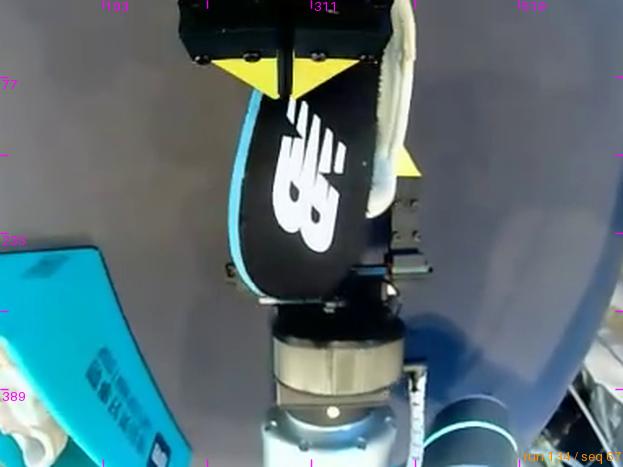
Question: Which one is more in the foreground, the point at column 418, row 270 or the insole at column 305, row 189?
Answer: insole at column 305, row 189

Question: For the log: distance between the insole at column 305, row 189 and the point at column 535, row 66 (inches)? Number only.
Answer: 10.4

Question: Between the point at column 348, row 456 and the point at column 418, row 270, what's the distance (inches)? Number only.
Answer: 5.0

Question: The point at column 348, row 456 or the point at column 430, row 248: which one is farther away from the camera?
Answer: point at column 430, row 248

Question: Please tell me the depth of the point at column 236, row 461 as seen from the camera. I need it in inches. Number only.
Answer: 17.4

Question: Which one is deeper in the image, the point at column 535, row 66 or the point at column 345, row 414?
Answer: point at column 535, row 66

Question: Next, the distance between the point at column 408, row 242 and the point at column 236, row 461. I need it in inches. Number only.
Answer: 17.7

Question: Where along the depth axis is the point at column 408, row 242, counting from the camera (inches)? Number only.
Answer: 8.7

